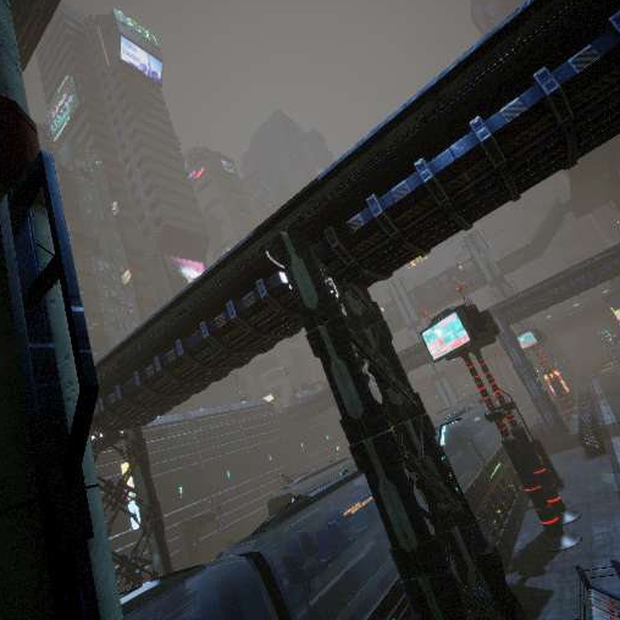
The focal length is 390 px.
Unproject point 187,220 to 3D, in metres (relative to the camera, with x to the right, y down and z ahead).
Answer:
(-20.25, -14.86, 65.38)

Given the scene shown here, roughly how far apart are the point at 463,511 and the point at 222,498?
3103cm

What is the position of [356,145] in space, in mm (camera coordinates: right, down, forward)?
(1078, -3746, 8955)

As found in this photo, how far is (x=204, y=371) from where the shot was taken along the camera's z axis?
14.2 m

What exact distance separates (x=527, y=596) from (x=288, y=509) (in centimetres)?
796

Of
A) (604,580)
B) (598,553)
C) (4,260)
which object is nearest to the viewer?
(4,260)

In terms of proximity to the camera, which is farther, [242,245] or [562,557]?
[562,557]

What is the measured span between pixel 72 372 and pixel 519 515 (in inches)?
809

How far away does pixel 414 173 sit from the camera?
8.95 m

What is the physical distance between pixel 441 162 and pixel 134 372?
1238cm

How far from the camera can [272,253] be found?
12.1 metres

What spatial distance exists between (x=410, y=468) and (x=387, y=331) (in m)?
4.07

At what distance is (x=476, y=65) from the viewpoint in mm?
8058

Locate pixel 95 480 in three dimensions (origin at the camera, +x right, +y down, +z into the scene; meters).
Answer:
(-1.58, 1.26, 2.90)

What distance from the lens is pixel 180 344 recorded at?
43.1 ft

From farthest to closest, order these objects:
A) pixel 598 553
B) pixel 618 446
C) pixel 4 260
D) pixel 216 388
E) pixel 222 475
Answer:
pixel 216 388 > pixel 222 475 > pixel 618 446 > pixel 598 553 > pixel 4 260

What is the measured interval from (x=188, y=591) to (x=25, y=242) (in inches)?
1405

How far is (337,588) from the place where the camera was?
12.7 metres

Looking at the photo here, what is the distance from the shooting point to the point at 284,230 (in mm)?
11180

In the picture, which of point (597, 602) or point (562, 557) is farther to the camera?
point (562, 557)

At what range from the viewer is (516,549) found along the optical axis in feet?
49.0

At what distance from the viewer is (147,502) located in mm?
17669

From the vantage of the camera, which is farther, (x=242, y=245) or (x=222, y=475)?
(x=222, y=475)
